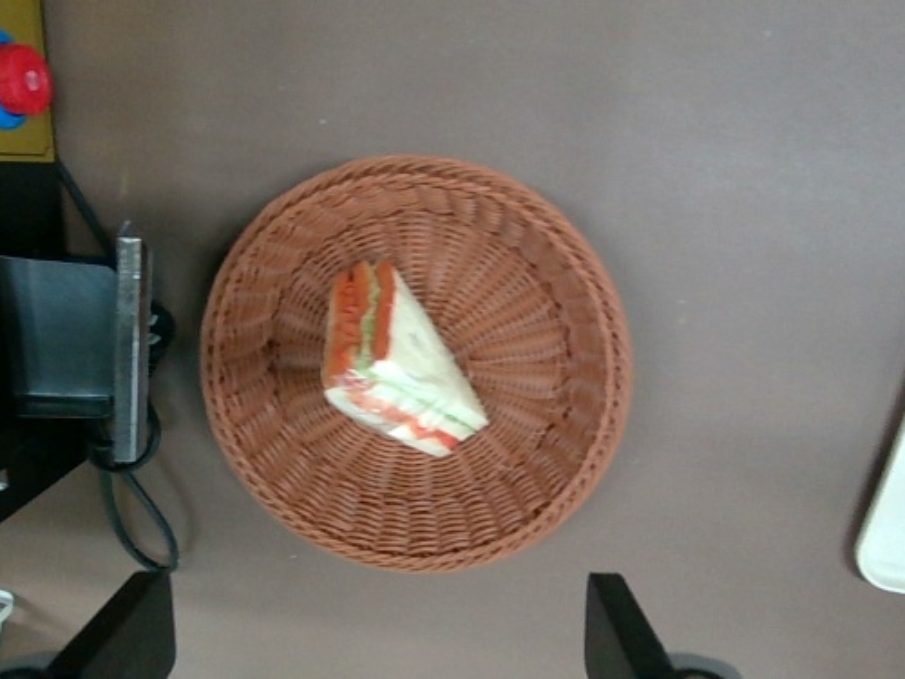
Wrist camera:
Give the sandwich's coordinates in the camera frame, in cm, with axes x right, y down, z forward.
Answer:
(-2.2, 0.6, 39.8)
